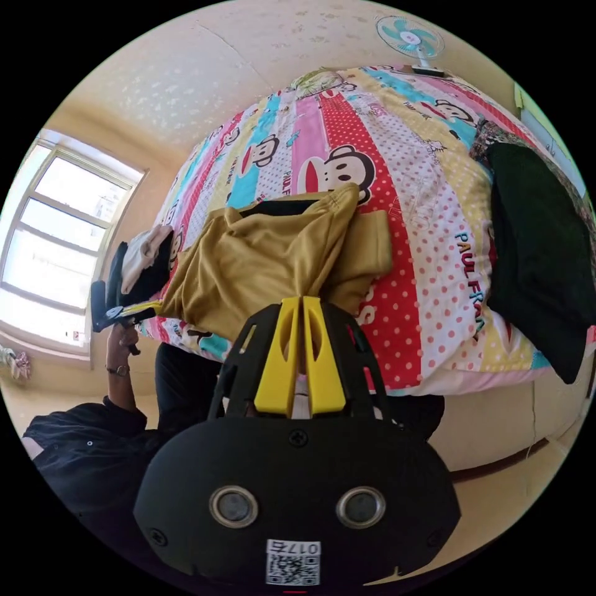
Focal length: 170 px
Operator: Find which of the spot at (436, 269) and the spot at (149, 297) lies farther from the camera.
Robot: Farther: the spot at (149, 297)
Operator: what's the gap in depth from the spot at (434, 354) to the spot at (215, 189)
Use metres.
Robot: Around 0.361 m, I think.
Operator: depth from camera for the spot at (413, 382)
Use metres.
Robot: Roughly 0.177 m from the viewpoint.
Operator: At what distance from the camera does the spot at (321, 151) appear? Use metres.
Robot: It's 0.327 m away.
Operator: Depth estimate for the spot at (171, 171), please. Use metres.
Robot: Roughly 1.206 m from the viewpoint.
Operator: Give the 3D distance separating the spot at (321, 151) and the spot at (434, 354). Use metres.
Robot: roughly 0.474 m
Operator: Compute the norm of the vector from the spot at (413, 382) to the spot at (149, 297). Use metres.
Robot: Somewhere around 0.888 m.
